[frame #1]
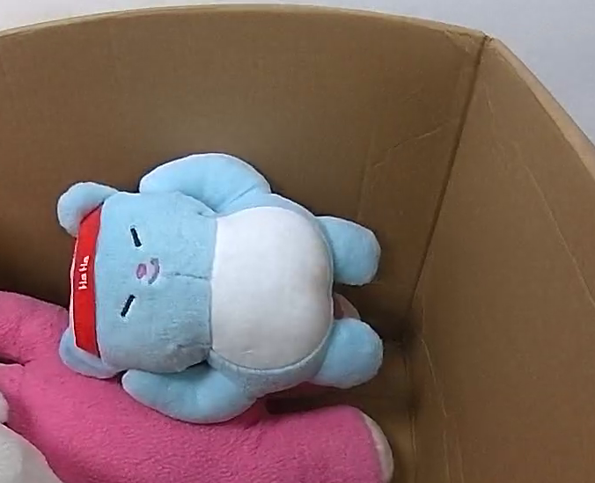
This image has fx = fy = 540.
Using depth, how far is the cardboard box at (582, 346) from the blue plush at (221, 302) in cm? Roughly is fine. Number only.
20
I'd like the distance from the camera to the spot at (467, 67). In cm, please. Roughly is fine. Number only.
33
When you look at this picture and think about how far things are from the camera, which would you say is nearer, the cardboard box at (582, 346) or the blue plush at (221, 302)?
cardboard box
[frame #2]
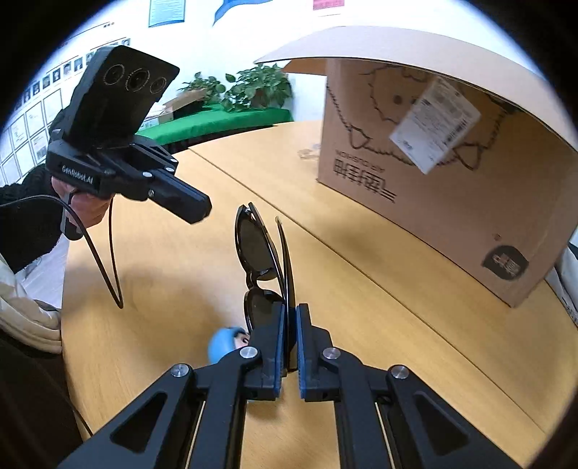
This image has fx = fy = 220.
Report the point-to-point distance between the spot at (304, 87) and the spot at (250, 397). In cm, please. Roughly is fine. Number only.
142
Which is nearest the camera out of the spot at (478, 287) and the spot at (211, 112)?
spot at (478, 287)
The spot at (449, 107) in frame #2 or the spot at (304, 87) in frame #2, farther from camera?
spot at (304, 87) in frame #2
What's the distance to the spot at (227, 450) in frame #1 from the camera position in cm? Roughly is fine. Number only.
34
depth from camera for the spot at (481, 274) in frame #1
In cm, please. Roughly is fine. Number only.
32
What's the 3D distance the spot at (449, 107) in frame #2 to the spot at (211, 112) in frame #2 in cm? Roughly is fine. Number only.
154
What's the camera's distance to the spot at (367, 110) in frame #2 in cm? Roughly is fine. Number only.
26
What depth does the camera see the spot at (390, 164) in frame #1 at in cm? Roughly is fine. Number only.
38
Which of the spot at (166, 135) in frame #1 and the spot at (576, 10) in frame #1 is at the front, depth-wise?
spot at (166, 135) in frame #1
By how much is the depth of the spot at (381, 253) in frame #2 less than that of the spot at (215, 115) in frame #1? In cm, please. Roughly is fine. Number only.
6
